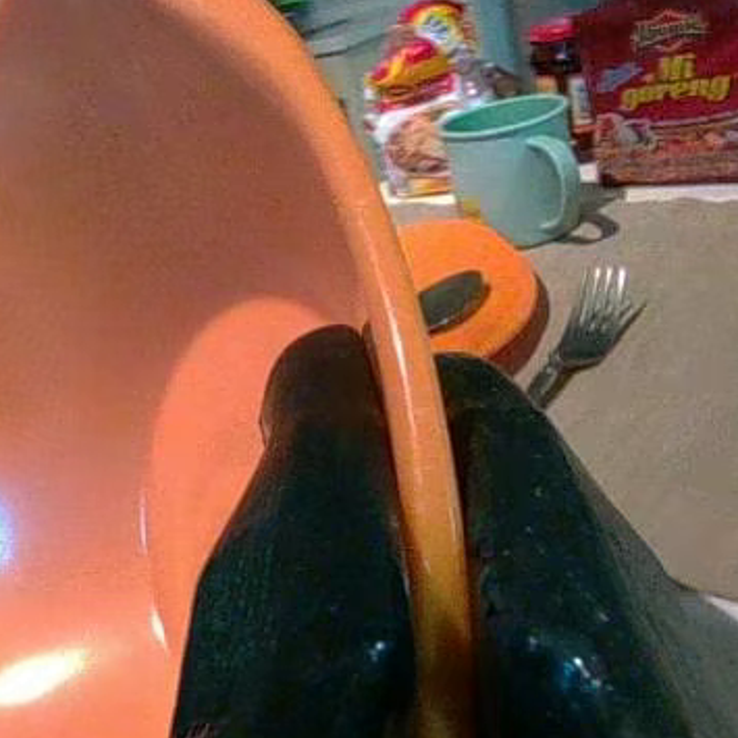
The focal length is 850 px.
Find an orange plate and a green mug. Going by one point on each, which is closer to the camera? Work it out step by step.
Orange plate: at (69, 242), depth ≈ 18.2 cm
Green mug: at (512, 159), depth ≈ 50.5 cm
Compare the depths: 18.2 < 50.5
Closer to the camera: orange plate
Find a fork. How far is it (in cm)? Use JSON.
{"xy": [605, 312], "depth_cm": 42.7}
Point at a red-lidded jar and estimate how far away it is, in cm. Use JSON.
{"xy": [554, 59], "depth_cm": 63.8}
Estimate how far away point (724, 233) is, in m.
0.469
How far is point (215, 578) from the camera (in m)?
0.061
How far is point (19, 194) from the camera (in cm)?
18.0
